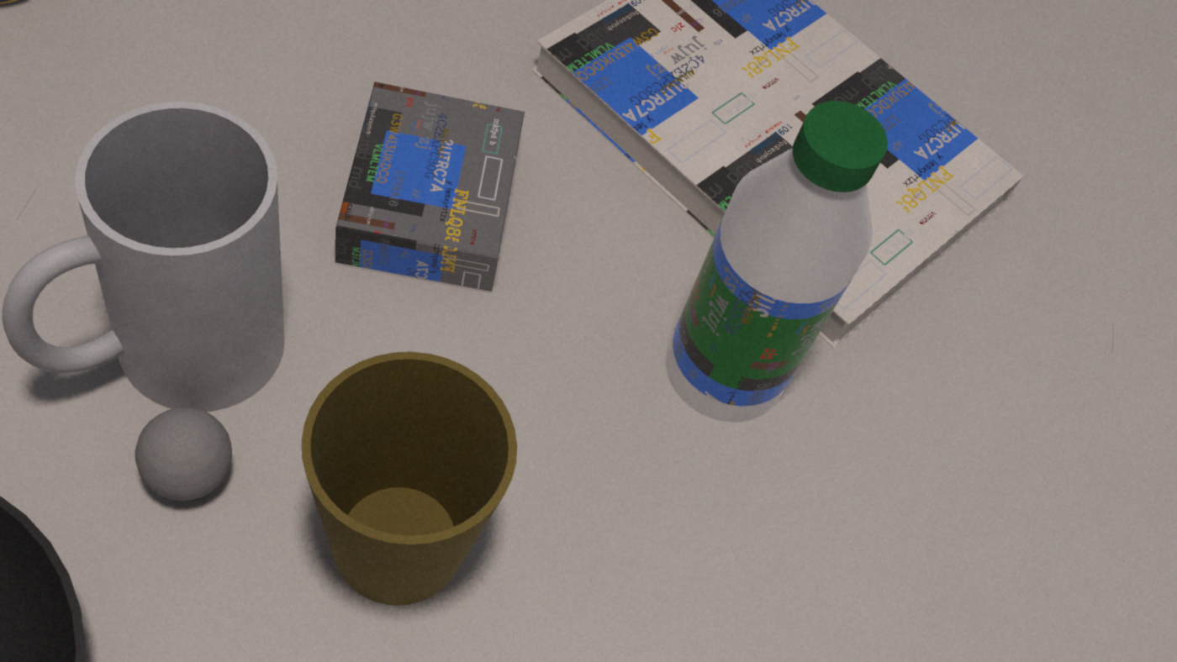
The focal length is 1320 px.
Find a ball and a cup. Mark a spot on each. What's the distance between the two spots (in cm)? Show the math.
Ball: pixel (183, 454), depth ~ 48.7 cm
Cup: pixel (406, 470), depth ~ 51.8 cm
Difference in the image plane ~ 7.9 cm
Depth difference = 51.8 - 48.7 = 3.1 cm
Total distance = sqrt(difference in the image plane**2 + depth difference**2) = sqrt(7.9**2 + 3.1**2) = 8.5 cm
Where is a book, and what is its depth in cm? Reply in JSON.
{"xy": [750, 107], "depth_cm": 64.4}
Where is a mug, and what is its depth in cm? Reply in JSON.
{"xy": [171, 297], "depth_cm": 46.2}
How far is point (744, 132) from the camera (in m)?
0.635
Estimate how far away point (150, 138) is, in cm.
48.0
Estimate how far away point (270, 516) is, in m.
0.516
